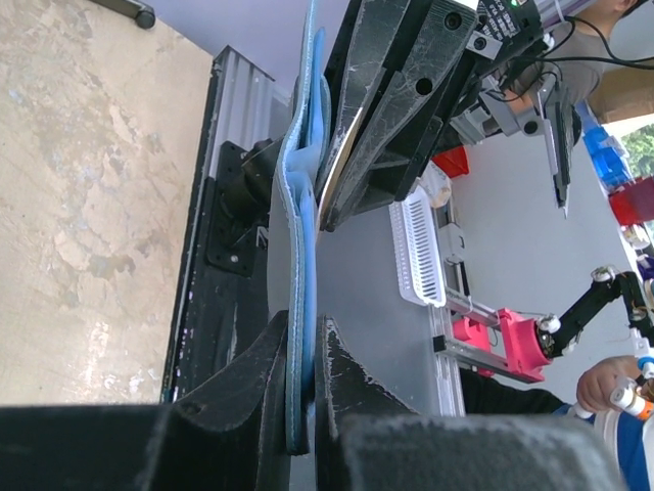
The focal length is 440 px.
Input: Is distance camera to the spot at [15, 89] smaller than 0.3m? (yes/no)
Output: No
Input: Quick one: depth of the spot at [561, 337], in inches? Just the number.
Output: 38.7
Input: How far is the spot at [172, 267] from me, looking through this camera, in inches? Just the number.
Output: 20.2
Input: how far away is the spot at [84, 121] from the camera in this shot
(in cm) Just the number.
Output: 50.0
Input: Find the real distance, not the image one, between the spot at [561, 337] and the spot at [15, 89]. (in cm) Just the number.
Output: 107.2
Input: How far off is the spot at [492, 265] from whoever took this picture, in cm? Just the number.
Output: 275.3
